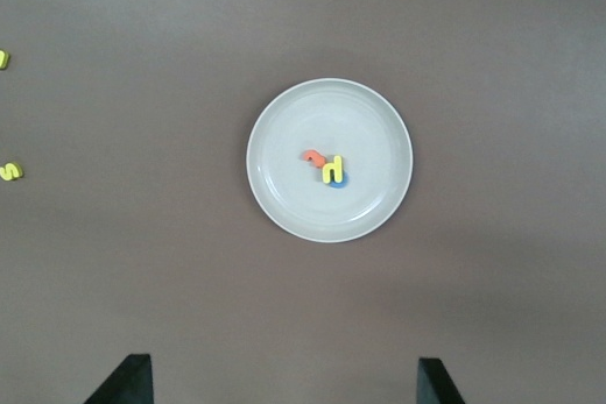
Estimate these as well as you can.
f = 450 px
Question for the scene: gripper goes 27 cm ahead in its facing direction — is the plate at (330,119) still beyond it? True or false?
true
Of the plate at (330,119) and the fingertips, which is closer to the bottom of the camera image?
the fingertips
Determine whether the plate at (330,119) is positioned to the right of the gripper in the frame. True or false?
true
